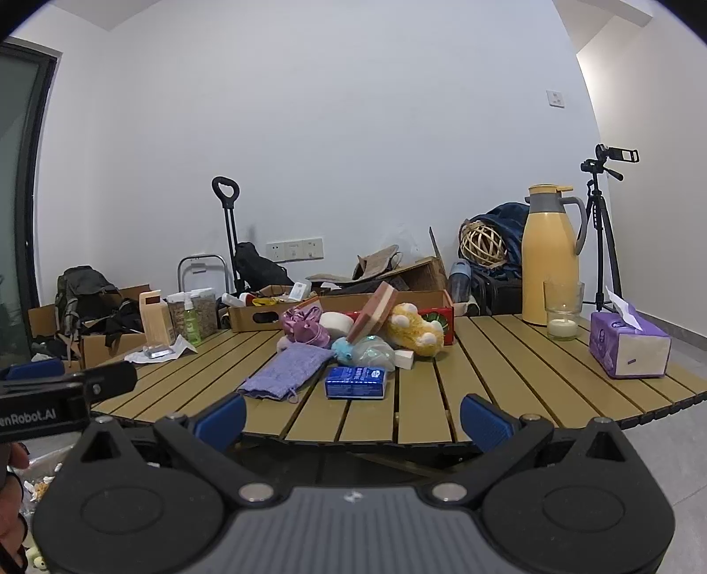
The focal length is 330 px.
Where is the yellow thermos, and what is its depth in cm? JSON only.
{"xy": [550, 258], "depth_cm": 59.0}
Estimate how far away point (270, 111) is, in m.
1.27
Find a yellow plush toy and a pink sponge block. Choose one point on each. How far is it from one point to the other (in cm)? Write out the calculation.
Yellow plush toy: pixel (413, 334), depth ≈ 49.9 cm
Pink sponge block: pixel (376, 311), depth ≈ 47.9 cm
Difference across the image ≈ 6.8 cm
Depth difference = 49.9 − 47.9 = 2.0 cm
Distance = √(difference across the image² + depth difference²) = √(6.8² + 2.0²) = 7.1 cm
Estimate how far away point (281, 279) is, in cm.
120.4
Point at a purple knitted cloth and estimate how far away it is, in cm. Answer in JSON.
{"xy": [287, 371], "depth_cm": 45.1}
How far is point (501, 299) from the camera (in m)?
0.81
